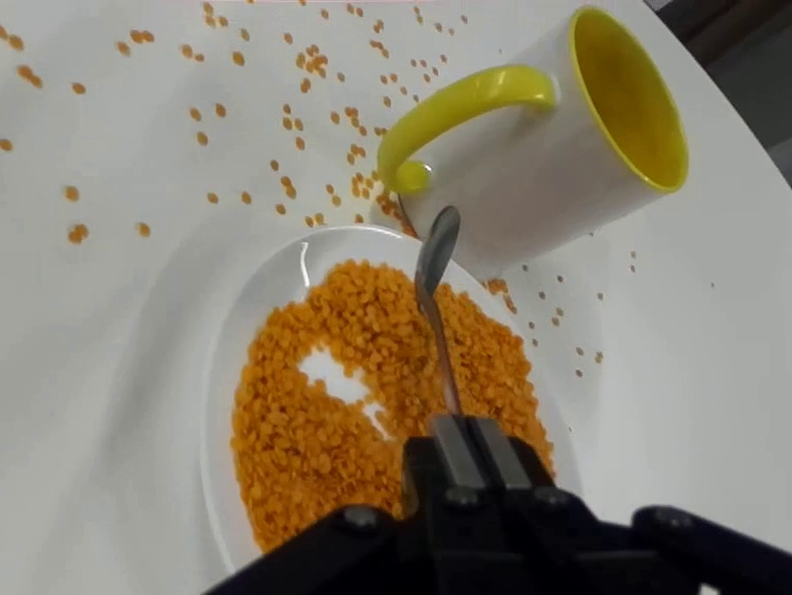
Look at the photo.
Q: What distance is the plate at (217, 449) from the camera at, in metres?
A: 0.216 metres
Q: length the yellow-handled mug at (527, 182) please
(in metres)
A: 0.124 metres
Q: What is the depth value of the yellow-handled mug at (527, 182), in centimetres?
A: 28.4 centimetres
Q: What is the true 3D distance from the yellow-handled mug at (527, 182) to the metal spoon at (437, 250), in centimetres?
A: 6.5 centimetres
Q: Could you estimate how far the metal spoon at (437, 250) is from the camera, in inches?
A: 9.7 inches
